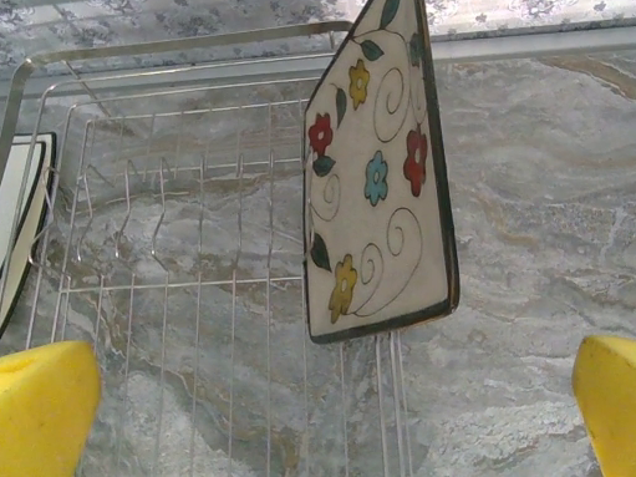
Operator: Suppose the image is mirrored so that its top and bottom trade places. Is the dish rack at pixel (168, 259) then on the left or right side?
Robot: left
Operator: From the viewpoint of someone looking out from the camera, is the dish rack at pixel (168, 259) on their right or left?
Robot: left
